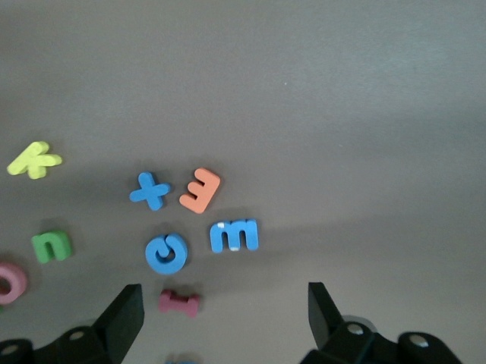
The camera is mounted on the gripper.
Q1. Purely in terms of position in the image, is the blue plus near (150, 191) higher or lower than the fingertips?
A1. Higher.

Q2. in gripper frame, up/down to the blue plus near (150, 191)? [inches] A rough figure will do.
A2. 2 inches up.

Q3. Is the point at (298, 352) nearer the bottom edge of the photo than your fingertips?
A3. Yes.

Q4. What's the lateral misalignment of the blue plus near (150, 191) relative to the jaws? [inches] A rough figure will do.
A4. 2 inches to the left.

